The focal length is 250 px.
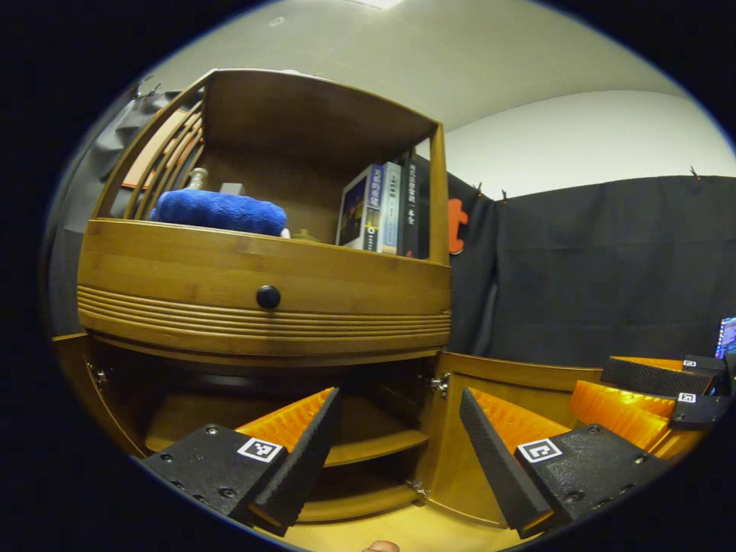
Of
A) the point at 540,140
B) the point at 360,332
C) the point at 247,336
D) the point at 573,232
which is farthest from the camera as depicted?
the point at 540,140

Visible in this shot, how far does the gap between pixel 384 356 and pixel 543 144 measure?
1.458 m

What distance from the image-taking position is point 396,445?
34.0 centimetres

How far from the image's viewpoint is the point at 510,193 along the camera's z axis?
1.059 metres

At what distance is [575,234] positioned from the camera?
0.693 meters

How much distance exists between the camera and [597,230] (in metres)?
0.610

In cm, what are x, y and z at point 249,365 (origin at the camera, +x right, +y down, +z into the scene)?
(-13.4, 10.9, 23.3)

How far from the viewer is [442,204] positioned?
16.61 inches

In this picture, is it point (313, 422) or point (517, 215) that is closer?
point (313, 422)

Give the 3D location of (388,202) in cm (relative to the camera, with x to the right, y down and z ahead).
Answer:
(3.8, -17.1, 47.9)

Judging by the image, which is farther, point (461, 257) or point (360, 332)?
point (461, 257)

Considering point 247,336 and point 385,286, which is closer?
point 247,336

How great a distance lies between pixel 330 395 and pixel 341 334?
15.1cm

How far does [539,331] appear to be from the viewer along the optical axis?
77.4 centimetres

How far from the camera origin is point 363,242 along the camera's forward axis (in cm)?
45.7

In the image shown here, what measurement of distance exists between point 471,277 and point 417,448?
83.7 cm

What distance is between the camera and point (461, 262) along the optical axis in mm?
1033

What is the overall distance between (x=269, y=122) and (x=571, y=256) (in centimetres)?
111.7

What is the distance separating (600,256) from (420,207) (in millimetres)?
752

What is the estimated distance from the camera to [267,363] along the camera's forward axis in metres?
0.243

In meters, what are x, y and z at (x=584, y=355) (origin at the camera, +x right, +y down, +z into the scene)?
(0.773, 0.335, 0.587)

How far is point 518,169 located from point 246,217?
53.32 inches

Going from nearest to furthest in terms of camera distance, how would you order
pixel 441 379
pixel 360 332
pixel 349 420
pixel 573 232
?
pixel 360 332, pixel 441 379, pixel 349 420, pixel 573 232
